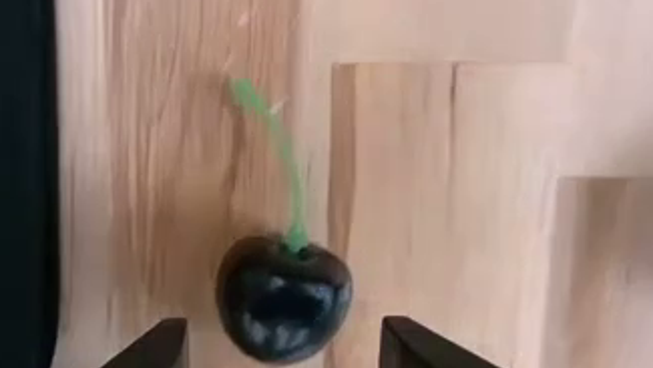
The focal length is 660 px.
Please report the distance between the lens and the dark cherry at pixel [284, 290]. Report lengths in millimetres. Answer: I'd estimate 119 mm.
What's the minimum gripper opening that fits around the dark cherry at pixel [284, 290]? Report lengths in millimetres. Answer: I'd put it at 24 mm.
